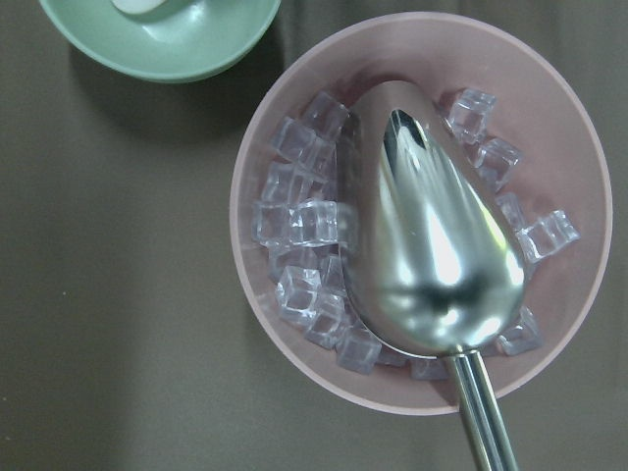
Prompt: For this image, determine the depth of the metal scoop at 431,246. Answer in cm. Roughly is fine. Leave out the unit.
Response: 22

Prompt: Find the distance between the spot at pixel 516,306 and the camera. Answer in cm. Roughly is fine. Leave out the unit.
Response: 23

Prompt: If I'm looking through this camera, how far away is the spot at pixel 196,355 (cm)? Roughly is fine. Leave out the unit.
Response: 30

